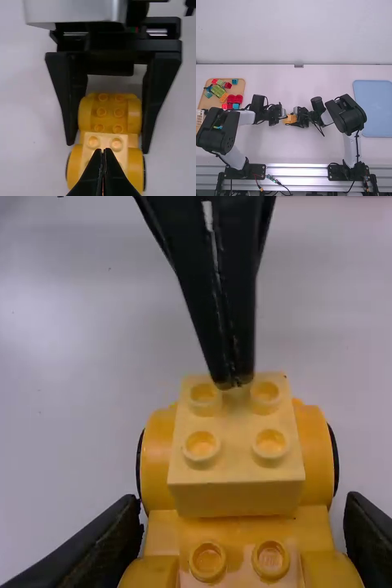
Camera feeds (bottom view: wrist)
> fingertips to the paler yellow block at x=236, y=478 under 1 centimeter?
no
